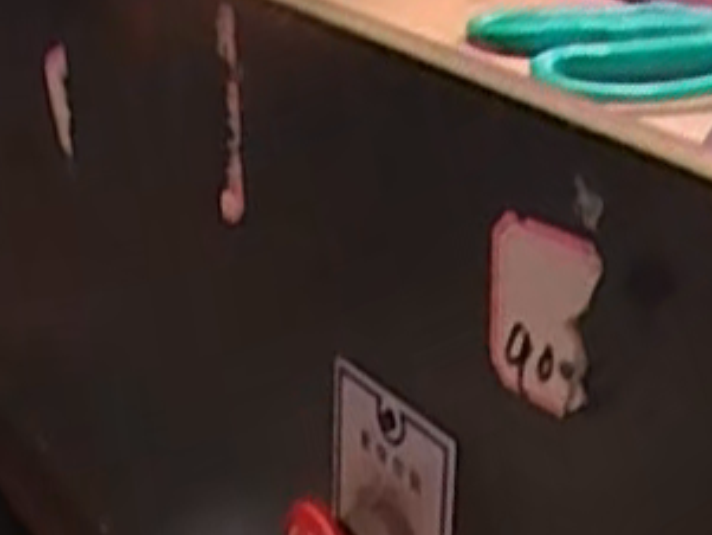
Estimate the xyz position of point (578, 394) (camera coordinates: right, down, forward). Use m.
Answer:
(0.051, 0.029, 0.335)

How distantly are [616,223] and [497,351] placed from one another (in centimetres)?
5.5

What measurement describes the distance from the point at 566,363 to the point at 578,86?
0.314ft

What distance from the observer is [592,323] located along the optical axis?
325 millimetres

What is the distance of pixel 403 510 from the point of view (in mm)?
414

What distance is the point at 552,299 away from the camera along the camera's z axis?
1.087 feet

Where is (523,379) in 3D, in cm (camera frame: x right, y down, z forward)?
(4.0, 2.7, 34.9)

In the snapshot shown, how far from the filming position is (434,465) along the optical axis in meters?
0.389

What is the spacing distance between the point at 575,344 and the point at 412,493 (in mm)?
97

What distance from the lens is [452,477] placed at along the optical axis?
0.387m

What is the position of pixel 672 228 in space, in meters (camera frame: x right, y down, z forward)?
(0.065, -0.008, 0.299)

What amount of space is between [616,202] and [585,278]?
23mm

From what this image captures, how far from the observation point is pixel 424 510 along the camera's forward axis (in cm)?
40.1

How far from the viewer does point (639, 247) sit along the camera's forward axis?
1.010 feet

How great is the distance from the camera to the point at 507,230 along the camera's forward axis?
1.115ft

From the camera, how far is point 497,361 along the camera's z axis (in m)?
0.353
